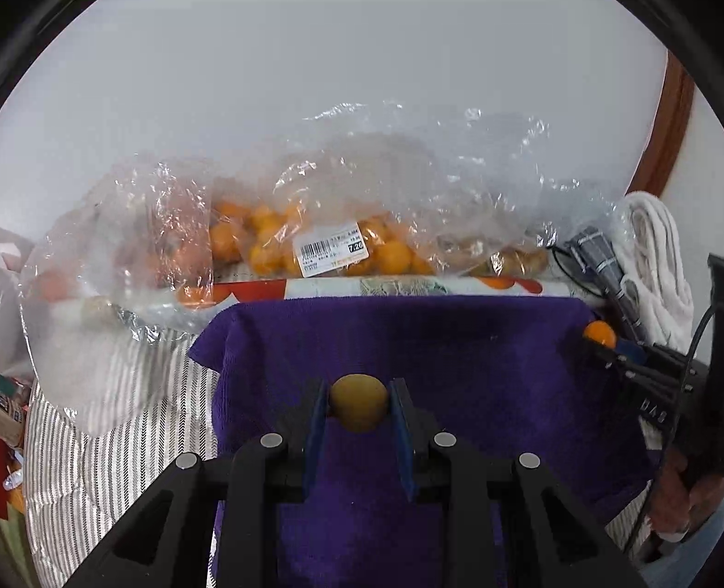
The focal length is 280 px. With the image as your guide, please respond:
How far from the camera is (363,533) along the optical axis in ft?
0.384

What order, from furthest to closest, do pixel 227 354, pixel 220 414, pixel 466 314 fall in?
pixel 466 314 → pixel 227 354 → pixel 220 414

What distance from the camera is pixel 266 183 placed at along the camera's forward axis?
8.94 inches

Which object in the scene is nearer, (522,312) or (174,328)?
(174,328)

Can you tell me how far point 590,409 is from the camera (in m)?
0.179

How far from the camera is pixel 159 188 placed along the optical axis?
175 millimetres

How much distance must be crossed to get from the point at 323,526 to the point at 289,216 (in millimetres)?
215

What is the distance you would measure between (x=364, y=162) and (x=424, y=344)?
161 millimetres

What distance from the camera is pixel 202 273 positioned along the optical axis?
0.584 ft

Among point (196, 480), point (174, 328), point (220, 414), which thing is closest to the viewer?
point (196, 480)

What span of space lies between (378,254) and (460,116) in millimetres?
151

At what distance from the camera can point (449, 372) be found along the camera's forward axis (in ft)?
0.642

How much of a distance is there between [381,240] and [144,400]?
0.227 meters

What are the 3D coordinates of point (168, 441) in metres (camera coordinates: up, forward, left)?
(-0.094, 0.135, 0.127)

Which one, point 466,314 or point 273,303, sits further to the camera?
point 466,314

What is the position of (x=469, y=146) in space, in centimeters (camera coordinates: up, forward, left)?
(14.1, 22.9, -10.2)

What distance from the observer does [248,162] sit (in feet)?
0.751

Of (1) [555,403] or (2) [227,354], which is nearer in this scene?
(2) [227,354]

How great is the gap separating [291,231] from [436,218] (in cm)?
12.9

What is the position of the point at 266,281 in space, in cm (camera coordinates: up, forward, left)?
(1.0, 19.9, 6.9)

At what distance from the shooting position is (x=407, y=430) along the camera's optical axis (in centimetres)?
8.1

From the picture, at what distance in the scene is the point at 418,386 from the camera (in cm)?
18.5

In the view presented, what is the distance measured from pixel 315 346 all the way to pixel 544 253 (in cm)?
30.4
